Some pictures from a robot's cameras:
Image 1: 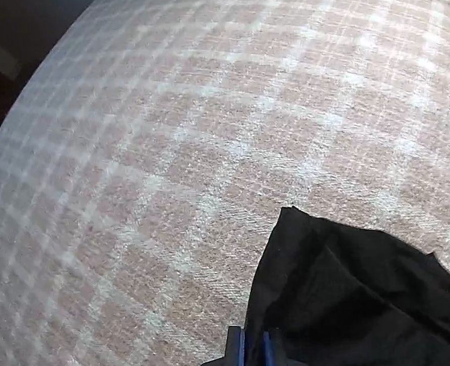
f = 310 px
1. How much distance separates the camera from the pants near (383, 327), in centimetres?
The depth is 13.1 centimeters.
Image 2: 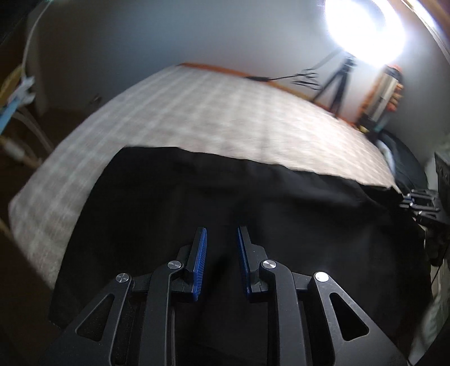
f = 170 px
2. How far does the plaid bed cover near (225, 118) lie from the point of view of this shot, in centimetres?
It's roughly 24.3 centimeters from the lens.
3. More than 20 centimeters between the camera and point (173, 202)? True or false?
false
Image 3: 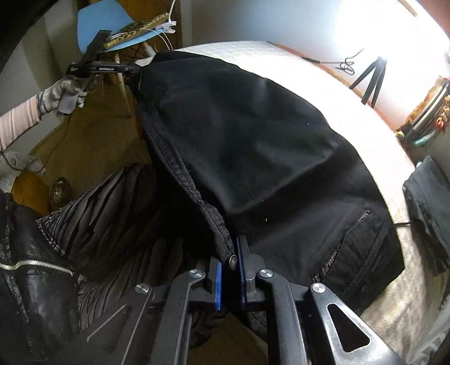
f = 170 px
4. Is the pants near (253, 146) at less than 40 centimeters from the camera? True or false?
true
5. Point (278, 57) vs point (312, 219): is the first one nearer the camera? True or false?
false
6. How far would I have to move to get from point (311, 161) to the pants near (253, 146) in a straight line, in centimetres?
The distance is about 6.8 centimeters.
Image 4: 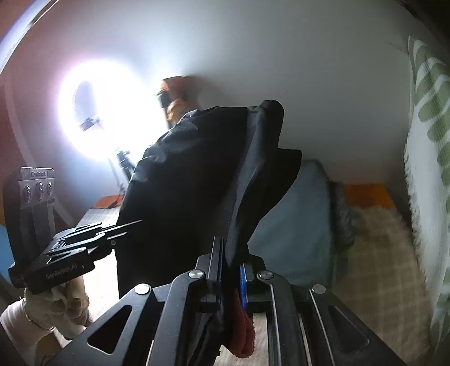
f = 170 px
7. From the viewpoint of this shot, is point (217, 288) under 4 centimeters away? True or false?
false
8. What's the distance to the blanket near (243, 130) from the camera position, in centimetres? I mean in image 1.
I'd estimate 20.5 centimeters.
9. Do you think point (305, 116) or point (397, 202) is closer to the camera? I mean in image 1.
Point (397, 202) is nearer.
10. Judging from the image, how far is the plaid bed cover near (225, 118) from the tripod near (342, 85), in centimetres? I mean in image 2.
Looks like 39.3 centimeters.
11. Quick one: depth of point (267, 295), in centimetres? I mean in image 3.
Roughly 6.3 centimeters from the viewpoint.
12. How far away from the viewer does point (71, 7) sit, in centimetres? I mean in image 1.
It's roughly 67.1 centimeters from the lens.
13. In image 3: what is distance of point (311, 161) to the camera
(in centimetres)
Its depth is about 17.9 centimeters.
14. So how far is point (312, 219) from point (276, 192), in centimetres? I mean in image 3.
Around 4.7 centimeters, point to point.
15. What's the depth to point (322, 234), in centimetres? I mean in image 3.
I'd say 15.3 centimeters.
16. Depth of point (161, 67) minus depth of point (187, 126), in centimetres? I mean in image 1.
I'd say 4.0 centimeters.
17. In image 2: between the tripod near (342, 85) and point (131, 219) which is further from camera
The tripod near (342, 85) is the farther one.
